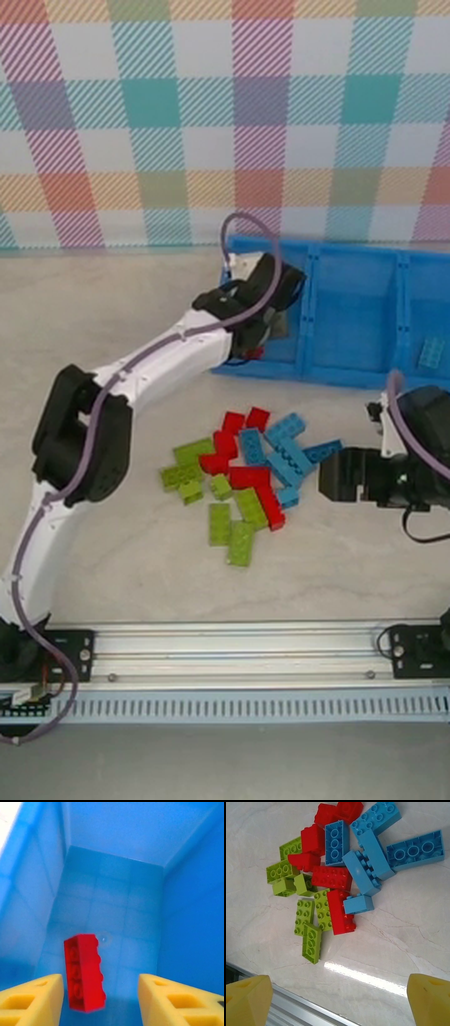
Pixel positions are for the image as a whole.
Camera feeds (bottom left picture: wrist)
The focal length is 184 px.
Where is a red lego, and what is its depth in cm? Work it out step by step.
Location: (84, 972)
Opposite edges: (81, 934), (88, 1012)
Size in the image = sqrt((88 - 81)**2 + (1012 - 934)**2) = 78 px
Actual size ~ 5.9 cm
Depth = focal length * actual size / size in the image = 184 * 5.9 / 78 = 13.9 cm
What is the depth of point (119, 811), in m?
0.172
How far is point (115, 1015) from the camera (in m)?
0.180
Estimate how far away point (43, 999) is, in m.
0.066
